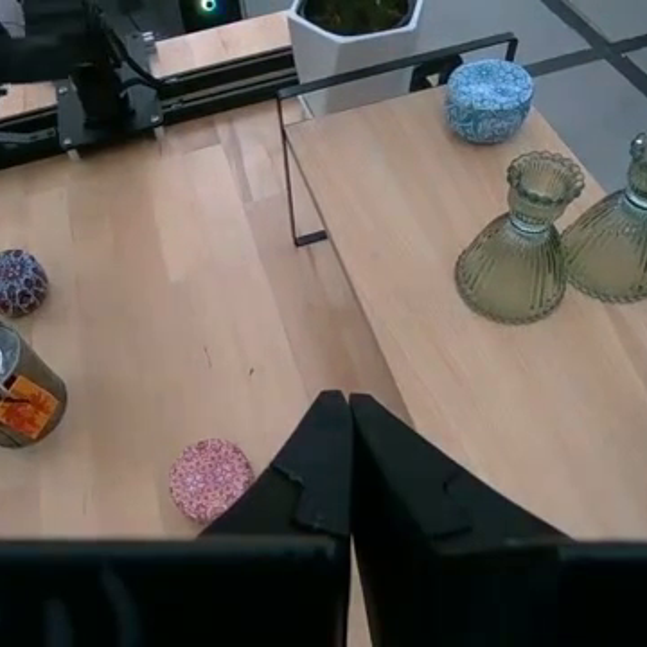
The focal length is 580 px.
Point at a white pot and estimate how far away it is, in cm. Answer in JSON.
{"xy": [331, 54], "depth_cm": 55.7}
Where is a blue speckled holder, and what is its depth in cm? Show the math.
Position in the image: (491, 83)
Endpoints: (446, 101), (531, 101)
Size in the image = 531 - 446 = 85 px
Physical size ≈ 5.9 cm
Depth = focal length × physical size / size in the image = 580 × 5.9 / 85 = 40.3 cm
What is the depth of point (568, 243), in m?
0.36
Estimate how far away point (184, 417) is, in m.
0.50
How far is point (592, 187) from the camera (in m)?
0.41
